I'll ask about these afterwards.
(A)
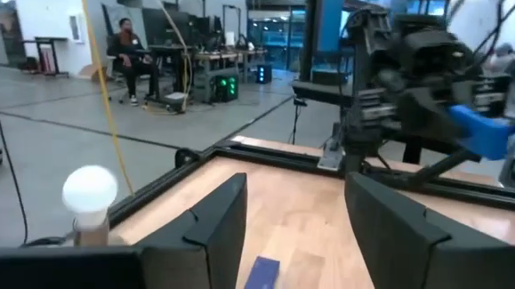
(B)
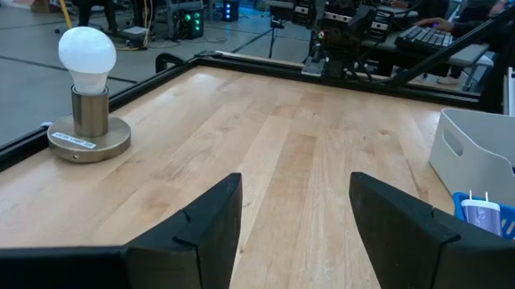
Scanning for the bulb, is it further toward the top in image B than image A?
yes
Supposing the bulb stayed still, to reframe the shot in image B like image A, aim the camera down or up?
up
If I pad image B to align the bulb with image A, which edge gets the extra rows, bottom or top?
top
